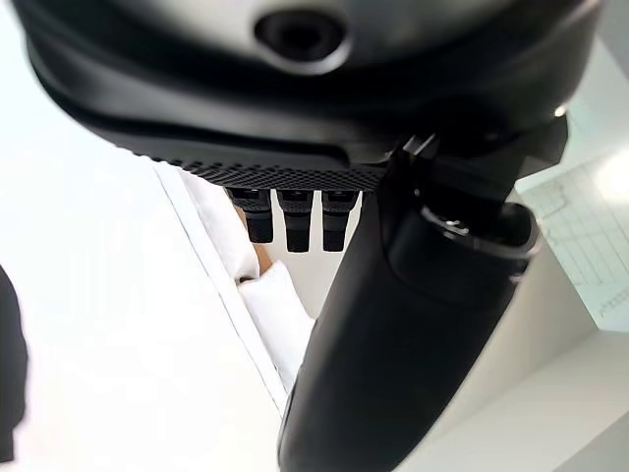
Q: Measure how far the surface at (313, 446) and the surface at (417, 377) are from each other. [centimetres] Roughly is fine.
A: 3 centimetres
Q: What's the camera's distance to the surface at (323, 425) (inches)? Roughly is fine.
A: 3 inches
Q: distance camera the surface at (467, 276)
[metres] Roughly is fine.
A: 0.05 metres
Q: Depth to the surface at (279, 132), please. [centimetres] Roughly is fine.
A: 6 centimetres
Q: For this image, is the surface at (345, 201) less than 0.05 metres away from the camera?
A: nope
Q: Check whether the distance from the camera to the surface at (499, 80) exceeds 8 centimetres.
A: nope
